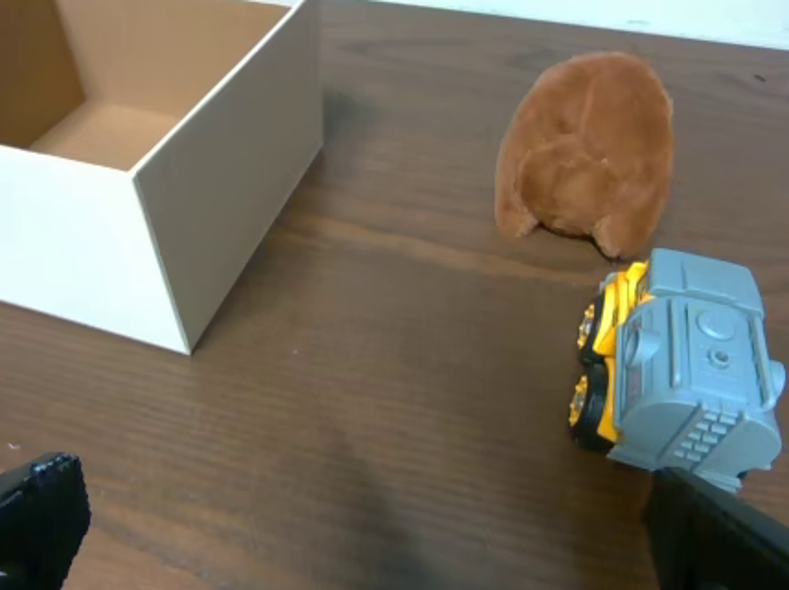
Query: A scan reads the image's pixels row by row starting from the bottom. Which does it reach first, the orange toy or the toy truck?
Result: The toy truck.
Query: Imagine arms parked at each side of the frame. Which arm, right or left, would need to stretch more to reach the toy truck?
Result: Left.
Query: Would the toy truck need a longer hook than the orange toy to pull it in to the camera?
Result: No.
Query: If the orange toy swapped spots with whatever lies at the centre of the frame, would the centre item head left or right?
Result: Right.
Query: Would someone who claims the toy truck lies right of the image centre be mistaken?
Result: No.
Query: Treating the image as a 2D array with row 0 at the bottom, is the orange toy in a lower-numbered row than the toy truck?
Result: No.
